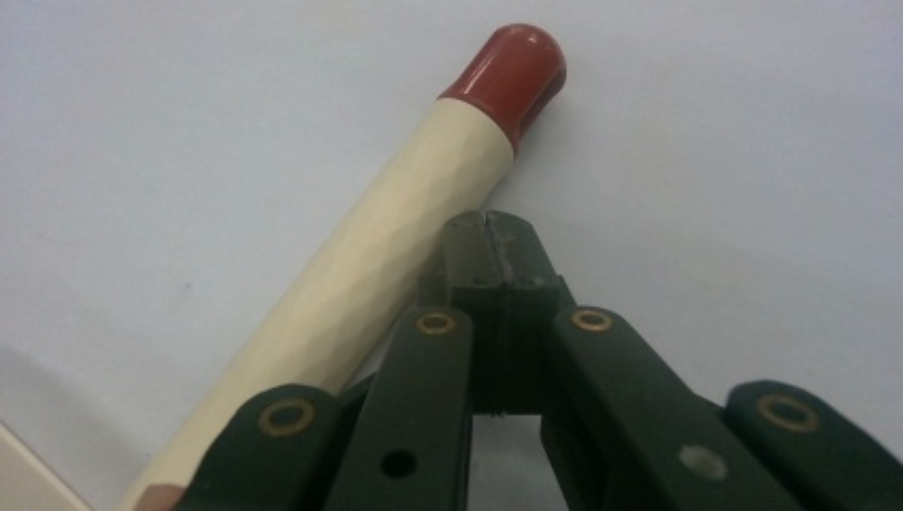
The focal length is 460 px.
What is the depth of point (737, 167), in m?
0.119
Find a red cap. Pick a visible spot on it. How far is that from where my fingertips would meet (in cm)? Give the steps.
Where the fingertips would meet: at (487, 282), depth ≈ 11.2 cm
Red cap: at (512, 69), depth ≈ 11.2 cm
Forward = object depth - fingertip depth = 11.2 - 11.2 = 0.0 cm
Right of the fingertips ≈ 0.6 cm
Down from the fingertips ≈ -5.2 cm
Total distance = √(forward² + right² + down²) = √(0.0² + 0.6² + (-5.2)²) = 5.2 cm
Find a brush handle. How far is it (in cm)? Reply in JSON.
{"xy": [371, 256], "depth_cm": 9.4}
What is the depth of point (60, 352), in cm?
11.1
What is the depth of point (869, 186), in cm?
11.5
